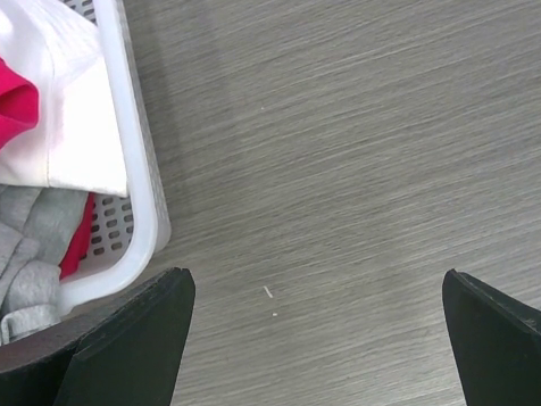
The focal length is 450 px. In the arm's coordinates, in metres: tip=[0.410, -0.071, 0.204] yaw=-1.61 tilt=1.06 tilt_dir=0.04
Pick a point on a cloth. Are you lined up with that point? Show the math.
Cloth: pixel (44, 41)
Spot straight below the gripper: (357, 293)
Offset right in the picture ≈ -0.229 m
Offset up in the picture ≈ 0.188 m
Picture right, in the arm's axes = (cos(yaw), sin(yaw)) = (cos(-1.61), sin(-1.61)) = (-0.039, -0.999)
Picture up, in the arm's axes = (-sin(yaw), cos(yaw)) = (0.999, -0.039)
Move = offset right × picture right + offset up × picture up = -0.229 × (-0.039, -0.999) + 0.188 × (0.999, -0.039) = (0.197, 0.221) m
Goal = tip + move = (0.410, -0.071) + (0.197, 0.221) = (0.607, 0.150) m
Length of the move = √(0.197² + 0.221²) = 0.296 m
Lined up (within 0.02 m)? 0.296 ≥ 0.02, so no
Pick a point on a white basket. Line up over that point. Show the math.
White basket: pixel (127, 256)
Spot straight below the gripper: (357, 293)
Offset right in the picture ≈ -0.121 m
Offset up in the picture ≈ 0.019 m
Picture right, in the arm's axes = (cos(yaw), sin(yaw)) = (cos(-1.61), sin(-1.61)) = (-0.039, -0.999)
Picture up, in the arm's axes = (-sin(yaw), cos(yaw)) = (0.999, -0.039)
Move = offset right × picture right + offset up × picture up = -0.121 × (-0.039, -0.999) + 0.019 × (0.999, -0.039) = (0.024, 0.120) m
Goal = tip + move = (0.410, -0.071) + (0.024, 0.120) = (0.434, 0.049) m
Length of the move = √(0.024² + 0.120²) = 0.122 m
Lined up to begin with (within 0.02 m)? 0.122 ≥ 0.02, so no
